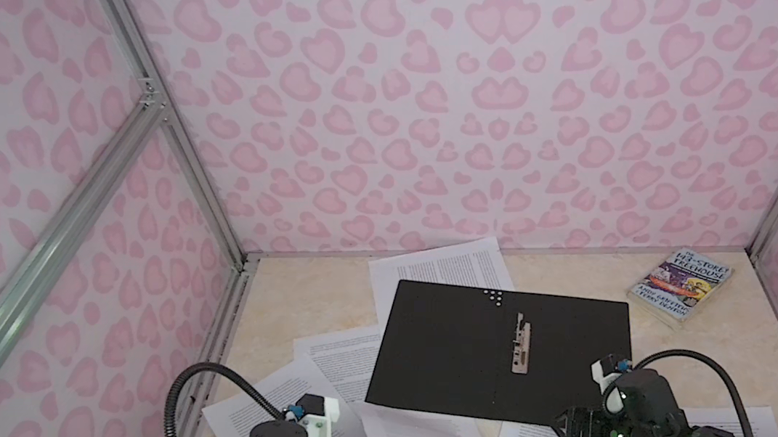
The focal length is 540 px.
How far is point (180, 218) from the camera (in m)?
1.057
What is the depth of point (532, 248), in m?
1.264
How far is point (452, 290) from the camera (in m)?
1.183
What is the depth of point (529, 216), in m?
1.202
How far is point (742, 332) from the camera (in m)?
1.097
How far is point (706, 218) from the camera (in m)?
1.210
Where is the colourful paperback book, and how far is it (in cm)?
(681, 283), 114.7 cm
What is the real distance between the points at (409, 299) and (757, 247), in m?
0.794
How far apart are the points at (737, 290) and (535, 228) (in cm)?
45.1
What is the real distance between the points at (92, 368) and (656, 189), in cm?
107.5
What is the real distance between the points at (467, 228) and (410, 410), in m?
0.448
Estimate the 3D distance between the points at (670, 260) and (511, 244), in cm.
35.2
